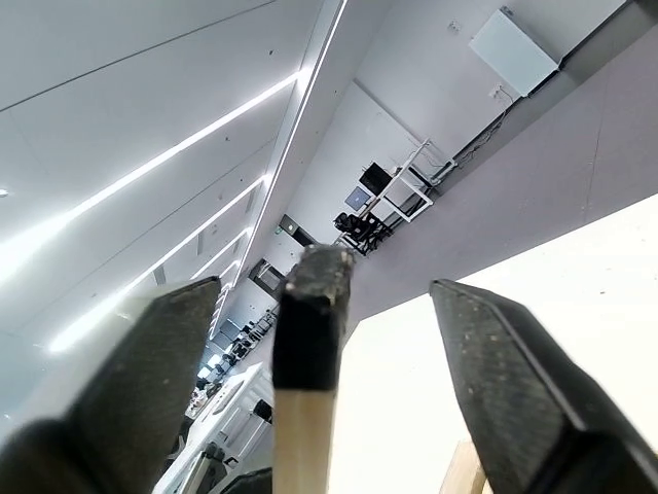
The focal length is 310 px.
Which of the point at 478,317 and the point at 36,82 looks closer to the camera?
the point at 478,317

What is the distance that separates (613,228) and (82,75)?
257.9 centimetres

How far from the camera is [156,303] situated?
6.9 centimetres

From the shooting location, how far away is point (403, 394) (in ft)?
1.464

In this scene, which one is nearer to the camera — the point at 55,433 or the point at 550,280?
the point at 55,433

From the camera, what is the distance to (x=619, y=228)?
1.072 ft

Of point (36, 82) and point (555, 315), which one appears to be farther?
point (36, 82)

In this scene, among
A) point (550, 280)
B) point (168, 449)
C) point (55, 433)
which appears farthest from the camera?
point (550, 280)

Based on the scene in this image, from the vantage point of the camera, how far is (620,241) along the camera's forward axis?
1.027ft

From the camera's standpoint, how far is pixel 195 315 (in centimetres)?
8.3

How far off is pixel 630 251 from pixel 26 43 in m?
2.428

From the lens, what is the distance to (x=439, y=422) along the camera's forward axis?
34.7 centimetres

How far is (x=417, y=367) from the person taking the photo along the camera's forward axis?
464 millimetres

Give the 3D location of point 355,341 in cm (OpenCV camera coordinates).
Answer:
(7.1, 19.6, 79.9)

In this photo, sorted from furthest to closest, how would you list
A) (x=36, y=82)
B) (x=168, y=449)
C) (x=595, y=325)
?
(x=36, y=82), (x=595, y=325), (x=168, y=449)

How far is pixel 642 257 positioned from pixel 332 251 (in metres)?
0.340

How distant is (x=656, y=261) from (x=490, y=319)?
313 mm

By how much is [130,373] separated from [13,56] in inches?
92.39

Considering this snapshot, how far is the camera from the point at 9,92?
159.4cm

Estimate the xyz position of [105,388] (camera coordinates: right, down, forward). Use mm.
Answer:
(-39, 22, 55)

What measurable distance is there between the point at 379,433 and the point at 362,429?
51 millimetres

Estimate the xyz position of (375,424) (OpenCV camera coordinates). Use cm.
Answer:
(6.9, 23.0, 45.0)

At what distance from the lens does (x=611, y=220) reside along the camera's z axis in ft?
1.130
